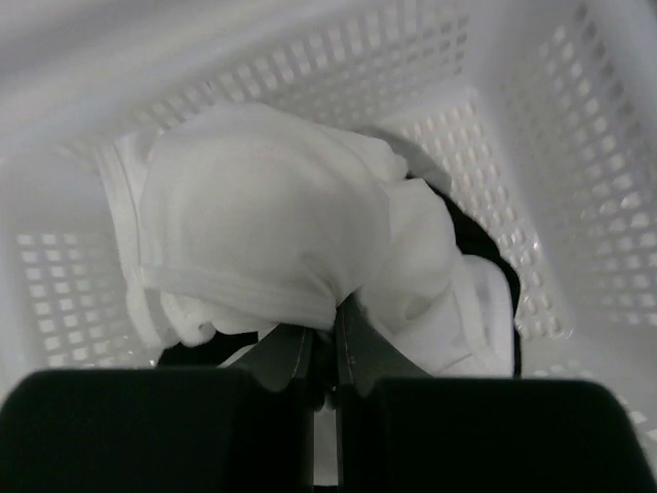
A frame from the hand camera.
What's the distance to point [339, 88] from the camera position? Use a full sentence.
Along the camera's viewing axis, point [339, 88] is 0.252 m out.
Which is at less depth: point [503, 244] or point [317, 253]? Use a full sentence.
Comparing point [503, 244] with point [317, 253], the nearer to the camera is point [317, 253].
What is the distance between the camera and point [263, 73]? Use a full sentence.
The distance between the camera and point [263, 73] comes out to 0.223 m.
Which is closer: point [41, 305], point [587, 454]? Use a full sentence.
Weighing point [41, 305] against point [587, 454] for camera distance, the nearer is point [587, 454].
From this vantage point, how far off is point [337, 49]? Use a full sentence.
The camera is separated from point [337, 49] by 0.223 m.
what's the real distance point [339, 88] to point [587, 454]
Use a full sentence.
The 3D distance between point [339, 88] and point [587, 454] comes to 0.252 m.
